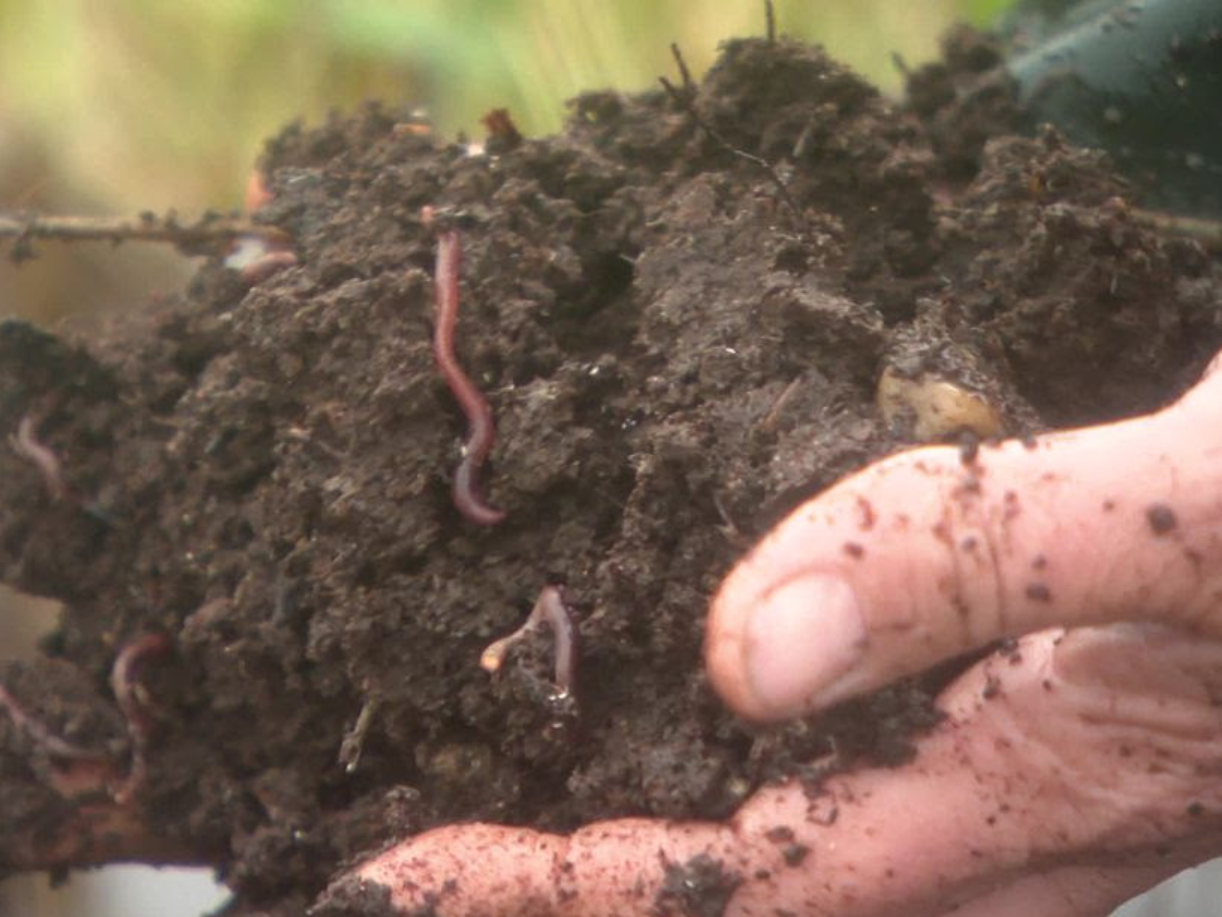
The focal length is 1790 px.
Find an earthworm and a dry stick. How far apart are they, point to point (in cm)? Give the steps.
Earthworm: pixel (459, 380), depth ≈ 20.8 cm
Dry stick: pixel (121, 228), depth ≈ 25.7 cm
Difference in the image plane ≈ 5.6 cm
Depth difference = 25.7 − 20.8 = 4.9 cm
Distance = √(difference in the image plane² + depth difference²) = √(5.6² + 4.9²) = 7.4 cm
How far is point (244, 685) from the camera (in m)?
0.233
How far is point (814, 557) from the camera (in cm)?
16.2
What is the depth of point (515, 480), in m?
0.206
